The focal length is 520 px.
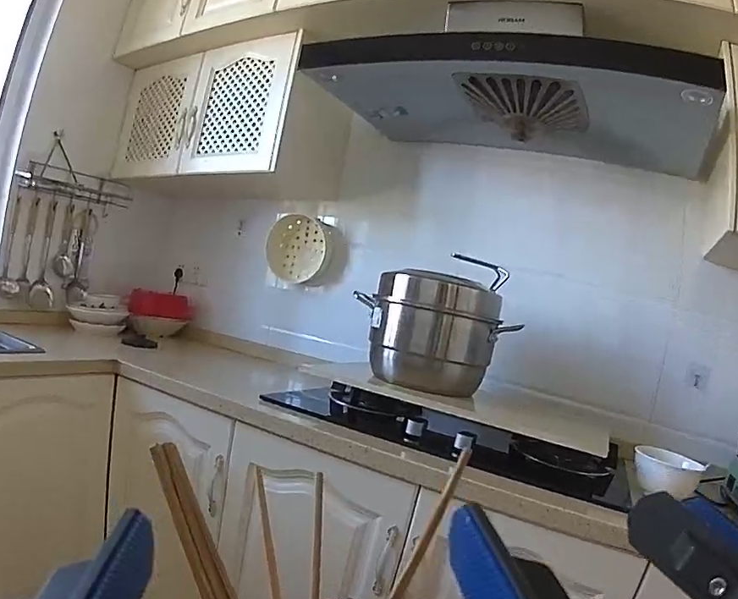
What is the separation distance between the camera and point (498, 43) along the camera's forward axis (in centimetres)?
90.9

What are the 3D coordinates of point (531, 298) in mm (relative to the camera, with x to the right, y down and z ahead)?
(430, -13, 1342)

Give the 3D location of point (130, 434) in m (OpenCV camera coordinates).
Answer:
(-0.587, 0.324, 1.161)

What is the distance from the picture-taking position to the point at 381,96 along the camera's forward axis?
124.1 cm

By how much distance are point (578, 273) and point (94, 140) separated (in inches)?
63.35

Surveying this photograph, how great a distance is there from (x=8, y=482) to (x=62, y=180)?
3.440 feet

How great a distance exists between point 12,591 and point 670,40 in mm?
2051

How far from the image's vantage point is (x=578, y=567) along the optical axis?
0.692 m

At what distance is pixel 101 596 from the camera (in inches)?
2.86

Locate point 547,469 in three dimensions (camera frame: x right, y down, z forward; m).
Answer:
(0.352, 0.313, 0.930)

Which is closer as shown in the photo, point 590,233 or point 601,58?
point 601,58

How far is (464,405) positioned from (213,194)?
1.204m

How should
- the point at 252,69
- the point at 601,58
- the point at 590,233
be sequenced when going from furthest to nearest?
the point at 252,69 > the point at 590,233 > the point at 601,58

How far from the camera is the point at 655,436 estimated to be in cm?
115.2

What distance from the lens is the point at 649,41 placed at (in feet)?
3.237

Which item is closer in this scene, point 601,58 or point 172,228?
point 601,58

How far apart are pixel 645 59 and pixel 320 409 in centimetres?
95.6

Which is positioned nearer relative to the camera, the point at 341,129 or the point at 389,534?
the point at 389,534

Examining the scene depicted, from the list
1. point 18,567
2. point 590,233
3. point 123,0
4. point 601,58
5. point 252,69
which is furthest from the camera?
point 123,0

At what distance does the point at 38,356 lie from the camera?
1.027 meters

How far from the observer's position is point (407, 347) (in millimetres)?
1086

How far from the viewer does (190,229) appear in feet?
6.264

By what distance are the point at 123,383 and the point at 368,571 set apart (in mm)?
756
